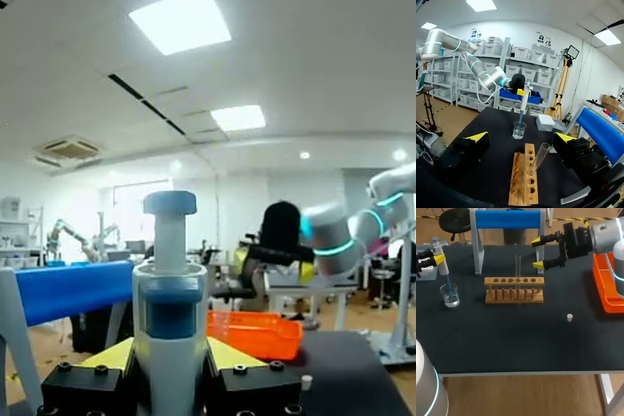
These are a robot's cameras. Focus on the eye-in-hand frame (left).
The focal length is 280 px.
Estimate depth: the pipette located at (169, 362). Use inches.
around 3.2 in
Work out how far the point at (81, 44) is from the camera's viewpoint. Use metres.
around 1.842 m
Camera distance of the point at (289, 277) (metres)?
around 2.401 m
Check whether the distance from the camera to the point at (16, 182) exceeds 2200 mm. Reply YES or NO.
YES
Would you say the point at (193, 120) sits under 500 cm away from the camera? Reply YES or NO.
YES
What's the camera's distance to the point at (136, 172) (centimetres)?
around 534.4 cm
